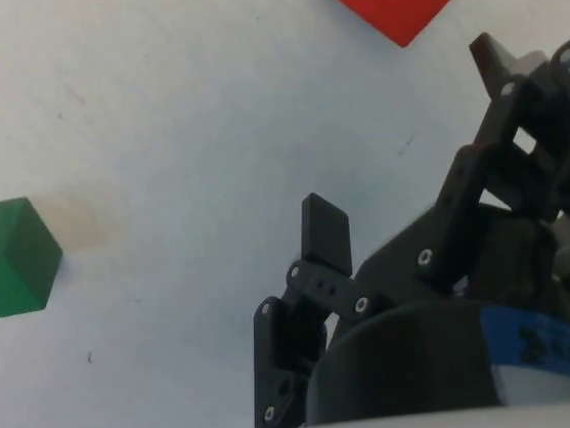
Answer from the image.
distance from camera to the surface at [88, 5]? Give it in centimeters. Return JSON.
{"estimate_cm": 31}
What's the z-distance of the surface at [367, 218] from the camera? Give it in centimeters. Return JSON.
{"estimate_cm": 41}
How far is the surface at [168, 178] from me, looking through this camera? Give it in centimeters. Return JSON.
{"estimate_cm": 38}
Depth of the surface at [452, 9] from the viewer? Give it in centimeters. Return JSON.
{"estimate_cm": 32}
Give me the depth of the surface at [250, 156]. Give it in centimeters. Return JSON.
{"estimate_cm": 37}
What's the z-distance of the surface at [191, 49] from the camera? Give it in centimeters. Return JSON.
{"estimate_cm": 32}
Kindly provide the distance between the surface at [191, 49] and the surface at [452, 9]. Give it in centimeters. Return JSON.
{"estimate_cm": 13}
In this picture, how far from the camera is the surface at [352, 132]? Give it in centimeters. Return JSON.
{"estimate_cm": 36}
